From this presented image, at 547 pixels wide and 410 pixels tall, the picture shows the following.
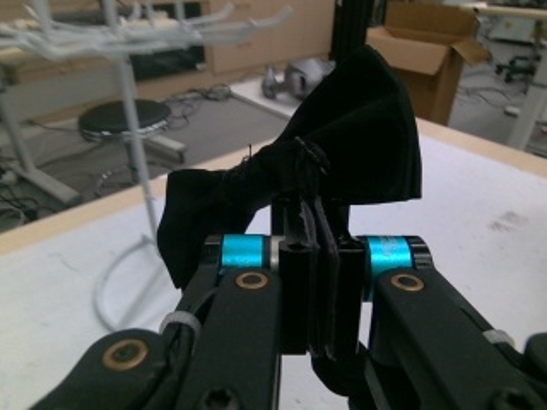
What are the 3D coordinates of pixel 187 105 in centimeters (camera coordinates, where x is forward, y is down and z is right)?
(263.2, -71.1, -61.5)

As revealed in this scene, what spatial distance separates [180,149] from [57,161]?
2.073 ft

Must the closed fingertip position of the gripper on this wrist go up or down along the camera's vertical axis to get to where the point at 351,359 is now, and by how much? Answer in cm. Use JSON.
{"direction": "down", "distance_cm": 2.7}

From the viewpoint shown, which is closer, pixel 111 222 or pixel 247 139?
pixel 111 222

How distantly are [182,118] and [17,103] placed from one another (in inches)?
39.05

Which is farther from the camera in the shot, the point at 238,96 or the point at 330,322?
the point at 238,96

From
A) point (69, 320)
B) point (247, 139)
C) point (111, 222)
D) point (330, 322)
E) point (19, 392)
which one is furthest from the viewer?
point (247, 139)

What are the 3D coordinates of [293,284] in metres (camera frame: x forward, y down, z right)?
(0.082, 0.017, 0.004)

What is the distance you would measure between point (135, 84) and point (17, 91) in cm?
103.1

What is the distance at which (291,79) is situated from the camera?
250.3 centimetres

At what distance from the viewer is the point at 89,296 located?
0.316 meters

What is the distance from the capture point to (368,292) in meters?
0.083

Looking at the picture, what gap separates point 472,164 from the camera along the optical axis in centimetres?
52.4

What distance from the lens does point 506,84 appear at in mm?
3147

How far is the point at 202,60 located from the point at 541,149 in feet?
7.561

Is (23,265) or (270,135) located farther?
(270,135)

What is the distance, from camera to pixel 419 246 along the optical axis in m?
0.085

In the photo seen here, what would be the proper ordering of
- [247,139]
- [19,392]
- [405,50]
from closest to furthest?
[19,392], [405,50], [247,139]

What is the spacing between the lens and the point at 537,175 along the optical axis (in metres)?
0.526

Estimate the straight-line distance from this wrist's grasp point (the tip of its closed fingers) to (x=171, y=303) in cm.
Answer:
23.1

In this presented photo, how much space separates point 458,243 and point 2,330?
416 mm

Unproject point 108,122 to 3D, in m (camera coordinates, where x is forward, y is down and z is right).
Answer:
(1.238, -0.279, -0.555)

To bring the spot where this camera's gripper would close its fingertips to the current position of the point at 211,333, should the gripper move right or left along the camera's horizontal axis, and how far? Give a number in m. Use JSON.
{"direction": "left", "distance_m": 0.018}

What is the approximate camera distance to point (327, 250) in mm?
81

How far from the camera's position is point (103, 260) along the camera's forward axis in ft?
1.158

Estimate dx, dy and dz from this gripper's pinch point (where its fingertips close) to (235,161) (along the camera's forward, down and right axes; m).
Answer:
(0.432, -0.071, -0.065)

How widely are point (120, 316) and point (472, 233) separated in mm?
354
